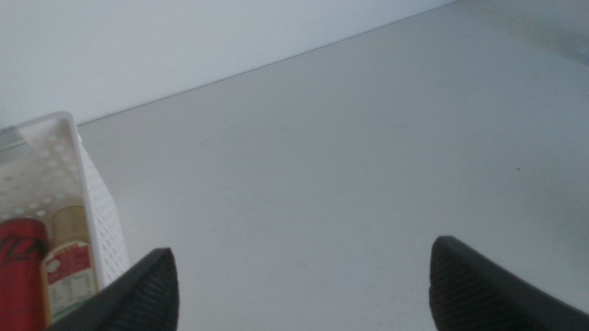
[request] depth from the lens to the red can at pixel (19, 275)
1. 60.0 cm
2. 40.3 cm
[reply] 2
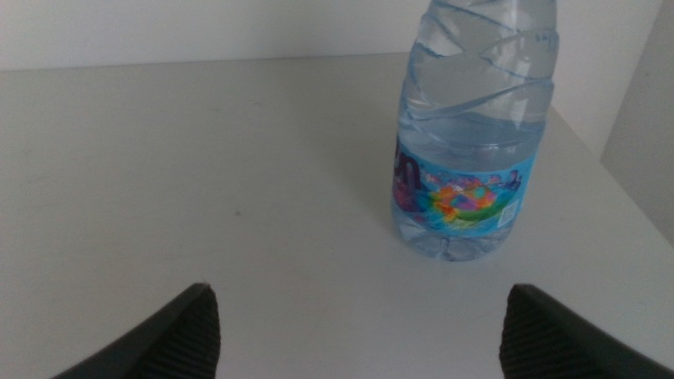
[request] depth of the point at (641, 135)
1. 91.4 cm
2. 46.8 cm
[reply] 2
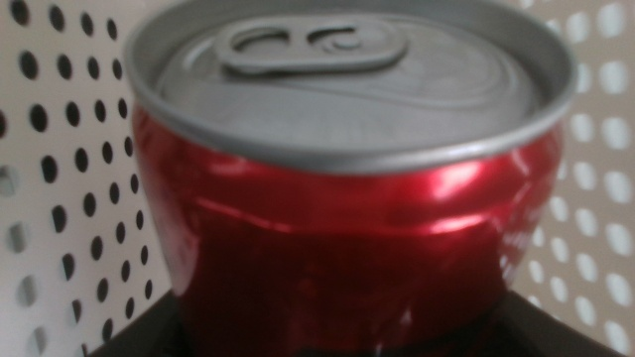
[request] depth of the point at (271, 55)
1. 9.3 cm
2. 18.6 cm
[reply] 2
